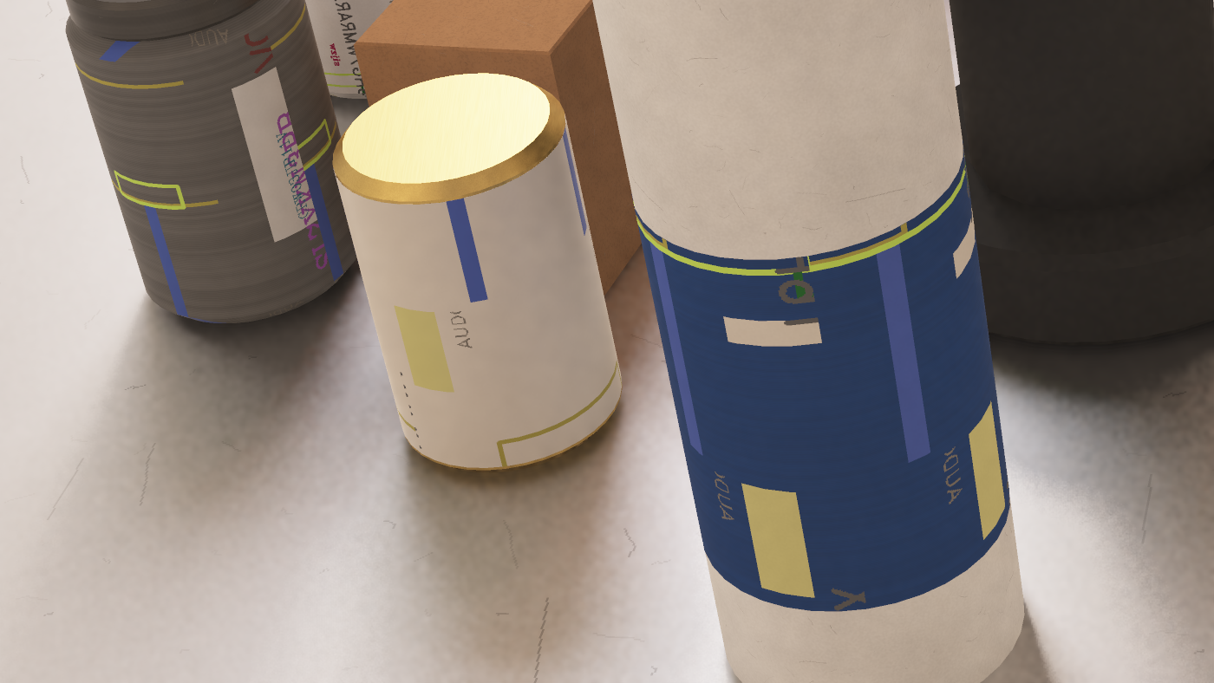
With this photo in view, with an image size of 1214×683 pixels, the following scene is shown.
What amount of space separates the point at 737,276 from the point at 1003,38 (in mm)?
222

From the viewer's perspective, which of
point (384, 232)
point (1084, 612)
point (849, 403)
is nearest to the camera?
point (849, 403)

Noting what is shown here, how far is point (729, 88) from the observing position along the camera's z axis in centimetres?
75.0

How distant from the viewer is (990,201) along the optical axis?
1007mm

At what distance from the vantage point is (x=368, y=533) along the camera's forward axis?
97.6 centimetres

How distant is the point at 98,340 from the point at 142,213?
0.056 metres

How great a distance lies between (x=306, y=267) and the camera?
108.5 cm

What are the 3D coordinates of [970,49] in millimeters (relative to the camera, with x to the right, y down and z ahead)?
(116, -93, 985)

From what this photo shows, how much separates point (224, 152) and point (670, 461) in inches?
7.72

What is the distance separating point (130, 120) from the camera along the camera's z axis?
1048 millimetres

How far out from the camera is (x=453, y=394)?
3.188 ft

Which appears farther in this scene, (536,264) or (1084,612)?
(536,264)

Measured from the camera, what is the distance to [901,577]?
83.4cm

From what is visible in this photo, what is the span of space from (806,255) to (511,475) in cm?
23.8

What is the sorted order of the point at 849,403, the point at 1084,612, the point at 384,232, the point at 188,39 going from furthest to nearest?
the point at 188,39
the point at 384,232
the point at 1084,612
the point at 849,403

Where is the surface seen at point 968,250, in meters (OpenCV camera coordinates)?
(0.095, -0.024, 0.808)

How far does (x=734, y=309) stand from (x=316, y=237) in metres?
0.325

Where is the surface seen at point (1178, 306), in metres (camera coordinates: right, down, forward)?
(0.182, -0.011, 0.978)

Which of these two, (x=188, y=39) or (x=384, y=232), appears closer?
(x=384, y=232)

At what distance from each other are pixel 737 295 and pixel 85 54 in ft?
1.125

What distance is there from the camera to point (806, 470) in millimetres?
813

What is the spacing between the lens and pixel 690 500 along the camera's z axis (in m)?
0.960
